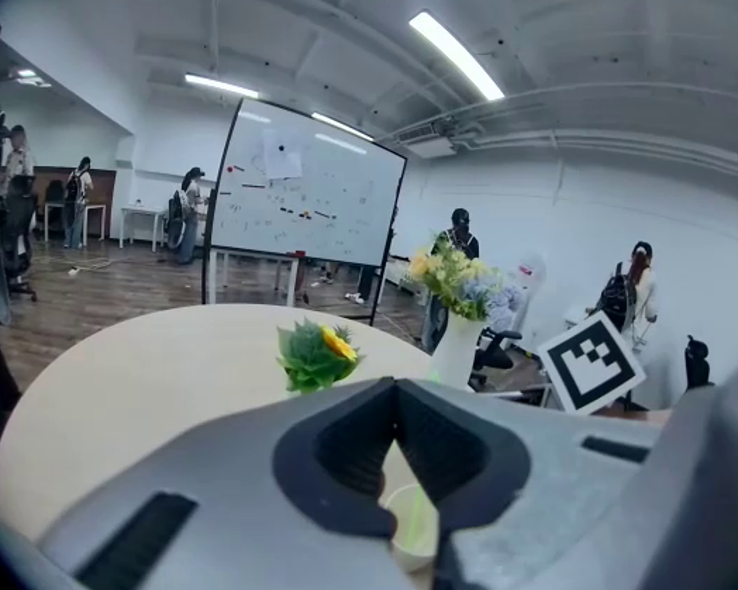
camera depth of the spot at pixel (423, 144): 311 cm
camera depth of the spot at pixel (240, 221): 110 cm
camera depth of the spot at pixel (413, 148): 339 cm
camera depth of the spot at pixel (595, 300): 162 cm
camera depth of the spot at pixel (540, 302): 215 cm
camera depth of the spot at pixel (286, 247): 127 cm
